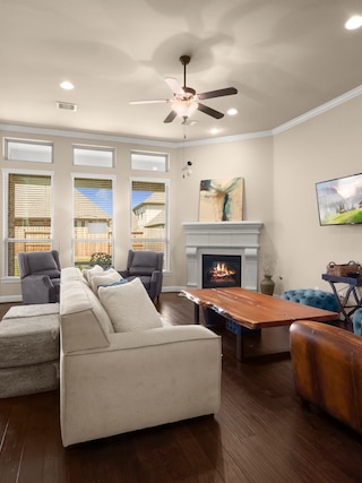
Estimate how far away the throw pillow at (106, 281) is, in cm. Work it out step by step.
Opposite edges: (91, 289), (119, 273)
Physical size ~ 28.3 cm
Size in the image = sqrt((119 - 91)**2 + (289 - 273)**2) = 32 px
Focal length ~ 300 px
Distance = focal length * physical size / size in the image = 300 * 28.3 / 32 = 265.3 cm
